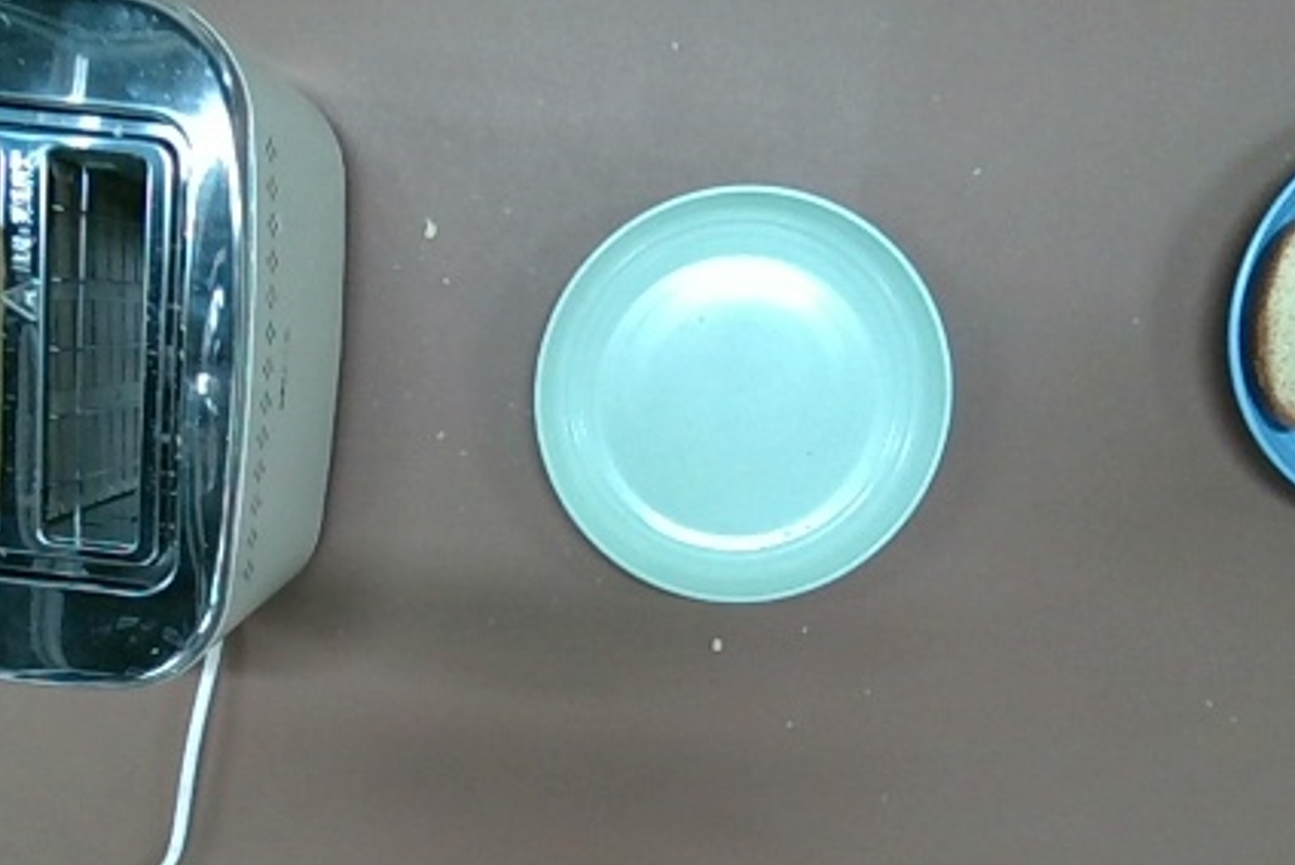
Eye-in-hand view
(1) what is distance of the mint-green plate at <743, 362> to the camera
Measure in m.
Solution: 0.578 m from the camera.
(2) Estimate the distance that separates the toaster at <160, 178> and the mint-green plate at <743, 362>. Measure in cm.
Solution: Just about 29.0 cm.
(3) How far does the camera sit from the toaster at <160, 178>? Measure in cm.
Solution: Depth: 40.2 cm.
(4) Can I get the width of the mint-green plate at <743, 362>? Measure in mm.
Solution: About 198 mm across.
